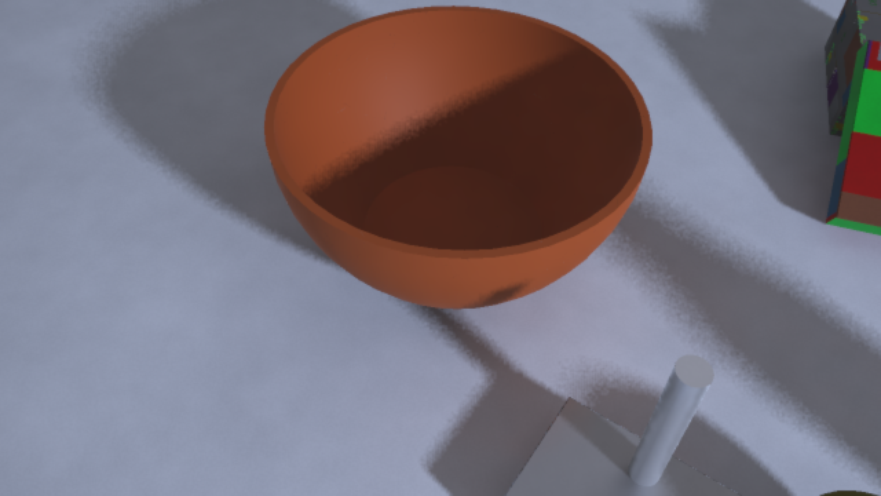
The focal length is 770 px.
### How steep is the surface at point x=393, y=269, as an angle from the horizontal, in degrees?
81°

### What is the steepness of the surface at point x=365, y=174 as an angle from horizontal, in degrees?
50°

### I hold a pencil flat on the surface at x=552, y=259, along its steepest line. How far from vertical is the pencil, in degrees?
6°

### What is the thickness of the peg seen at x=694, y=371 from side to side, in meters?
0.010 m

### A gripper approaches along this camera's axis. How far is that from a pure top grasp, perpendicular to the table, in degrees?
41°

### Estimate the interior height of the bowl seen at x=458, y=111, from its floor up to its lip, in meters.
0.060 m

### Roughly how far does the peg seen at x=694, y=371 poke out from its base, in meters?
0.059 m

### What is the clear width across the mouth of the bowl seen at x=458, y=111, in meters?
0.128 m

